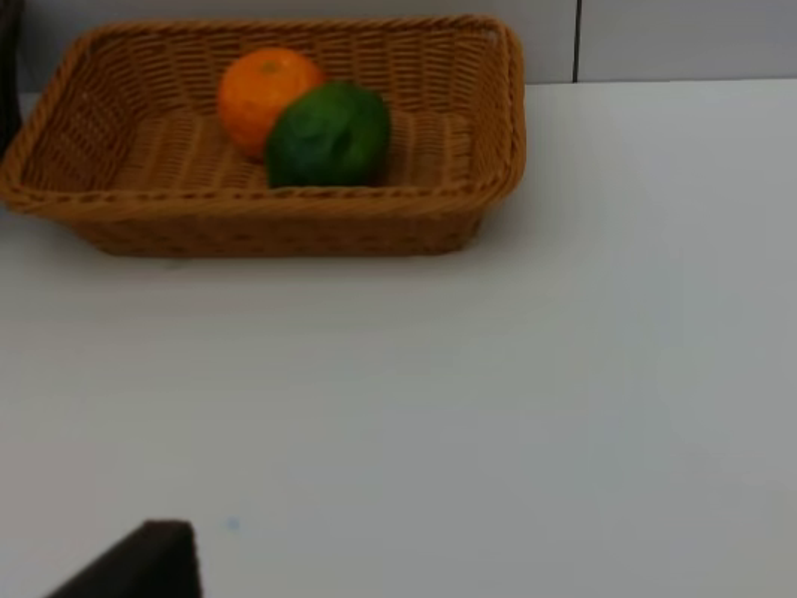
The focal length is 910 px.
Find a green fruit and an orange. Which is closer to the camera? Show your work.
Green fruit: at (331, 136), depth: about 52.3 cm
Orange: at (266, 79), depth: about 57.5 cm
Depths: 52.3 < 57.5
Answer: green fruit
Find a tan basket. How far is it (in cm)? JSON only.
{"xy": [121, 157], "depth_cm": 61.9}
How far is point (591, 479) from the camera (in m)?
0.440
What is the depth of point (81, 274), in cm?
55.2
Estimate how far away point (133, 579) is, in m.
0.099
